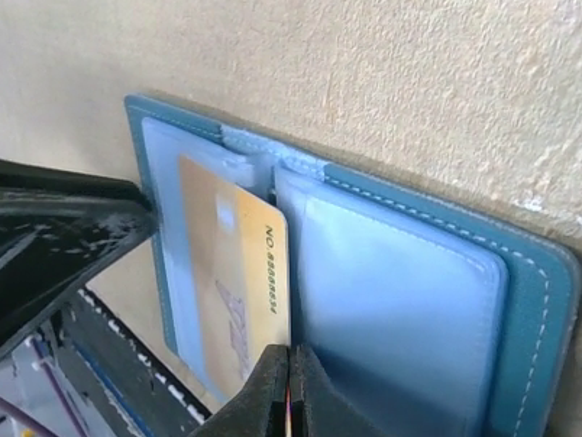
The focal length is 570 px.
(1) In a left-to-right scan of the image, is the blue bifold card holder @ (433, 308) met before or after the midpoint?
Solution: After.
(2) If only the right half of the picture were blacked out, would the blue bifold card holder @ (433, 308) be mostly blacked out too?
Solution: Yes.
